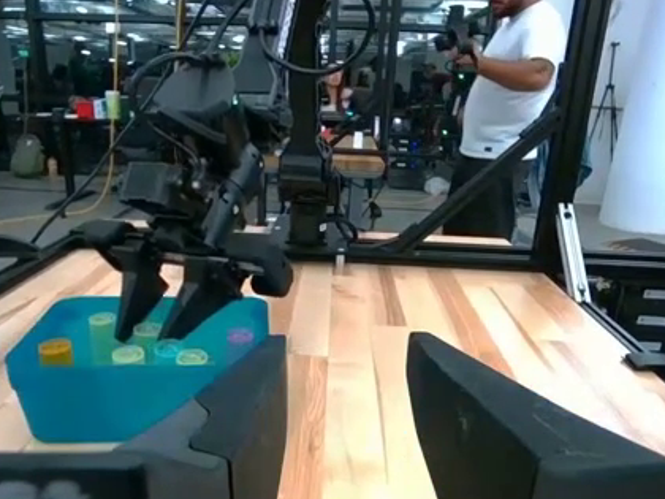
The distance between the lens and the point at (5, 34) is 4.032 meters.
The real-world distance between the point at (434, 347) and the point at (67, 308) is approximately 0.400 meters.
The front-to-back separation from the point at (206, 235) back to the point at (592, 309) is 0.261 meters.
Ranking the point at (577, 103) and the point at (434, 347) by depth, the farther comes out as the point at (577, 103).
The camera is separated from the point at (146, 24) by 4.133 meters.
Measured in 3D, the distance from the point at (5, 34) to the point at (577, 103) is 4.706 meters.
